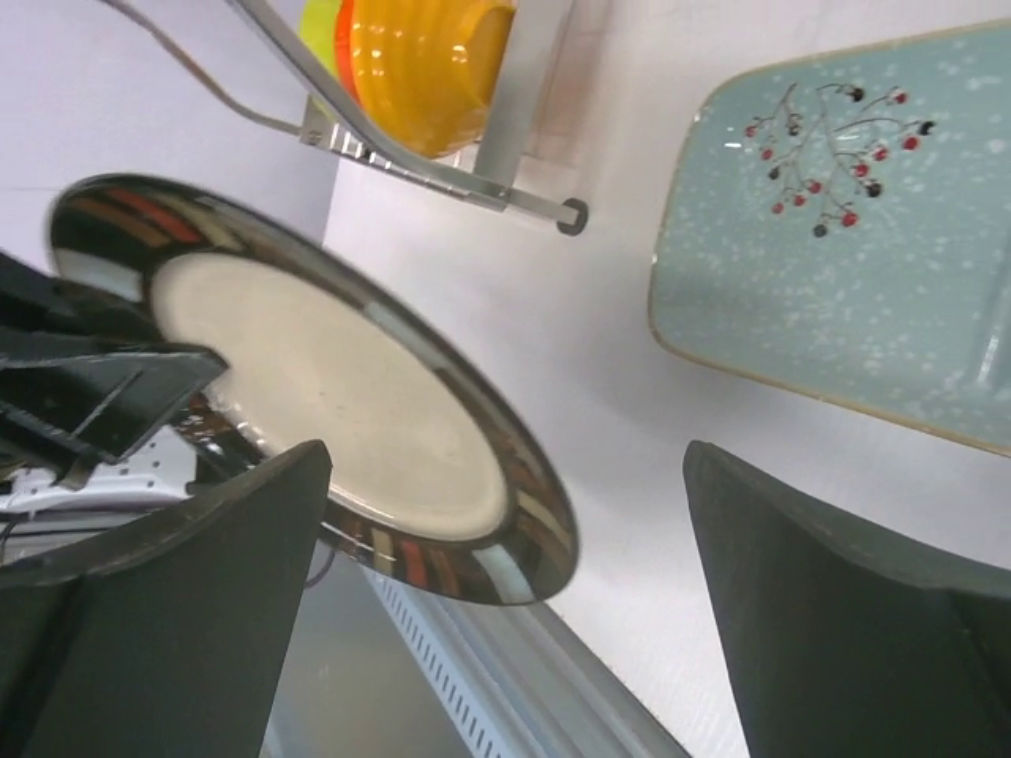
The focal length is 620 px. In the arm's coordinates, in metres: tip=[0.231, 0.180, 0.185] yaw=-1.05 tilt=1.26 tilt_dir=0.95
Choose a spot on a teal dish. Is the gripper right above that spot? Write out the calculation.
Teal dish: pixel (833, 261)
Going straight down, the gripper lands at: (841, 470)
Error right in the image ≈ 0.008 m
Error up in the image ≈ 0.086 m
Image right, in the arm's axes = (cos(yaw), sin(yaw)) = (cos(-1.05), sin(-1.05)) = (0.498, -0.867)
Image up, in the arm's axes = (-sin(yaw), cos(yaw)) = (0.867, 0.498)
Move = error right · image right + error up · image up = 0.008 · (0.498, -0.867) + 0.086 · (0.867, 0.498) = (0.079, 0.036) m
Target = tip + move = (0.231, 0.180) + (0.079, 0.036) = (0.310, 0.216) m
Distance to move = √(0.079² + 0.036²) = 0.087 m
Lined up (within 0.02 m)? 0.087 ≥ 0.02, so no
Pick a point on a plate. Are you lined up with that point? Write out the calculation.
Plate: pixel (447, 496)
Going straight down, the gripper lands at: (841, 470)
Error right in the image ≈ -0.092 m
Error up in the image ≈ -0.011 m
Image right, in the arm's axes = (cos(yaw), sin(yaw)) = (cos(-1.05), sin(-1.05)) = (0.498, -0.867)
Image up, in the arm's axes = (-sin(yaw), cos(yaw)) = (0.867, 0.498)
Move = error right · image right + error up · image up = -0.092 · (0.498, -0.867) + (-0.011) · (0.867, 0.498) = (-0.055, 0.074) m
Target = tip + move = (0.231, 0.180) + (-0.055, 0.074) = (0.176, 0.254) m
Distance to move = √((-0.055)² + 0.074²) = 0.092 m
Lined up (within 0.02 m)? 0.092 ≥ 0.02, so no
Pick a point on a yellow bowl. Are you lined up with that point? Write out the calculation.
Yellow bowl: pixel (427, 56)
Going straight down, the gripper lands at: (841, 470)
Error right in the image ≈ -0.139 m
Error up in the image ≈ 0.219 m
Image right, in the arm's axes = (cos(yaw), sin(yaw)) = (cos(-1.05), sin(-1.05)) = (0.498, -0.867)
Image up, in the arm's axes = (-sin(yaw), cos(yaw)) = (0.867, 0.498)
Move = error right · image right + error up · image up = -0.139 · (0.498, -0.867) + 0.219 · (0.867, 0.498) = (0.121, 0.230) m
Target = tip + move = (0.231, 0.180) + (0.121, 0.230) = (0.352, 0.410) m
Distance to move = √(0.121² + 0.230²) = 0.260 m
Lined up (within 0.02 m)? 0.260 ≥ 0.02, so no
